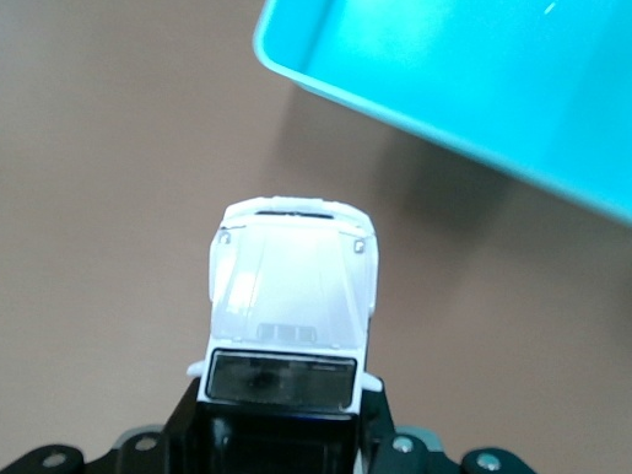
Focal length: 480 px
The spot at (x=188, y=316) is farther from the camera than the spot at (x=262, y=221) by 23.3 centimetres.
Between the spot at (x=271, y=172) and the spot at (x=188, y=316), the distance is 13.0 centimetres.
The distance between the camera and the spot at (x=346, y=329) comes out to 13.6 centimetres.
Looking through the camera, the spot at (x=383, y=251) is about 35.6 centimetres away.
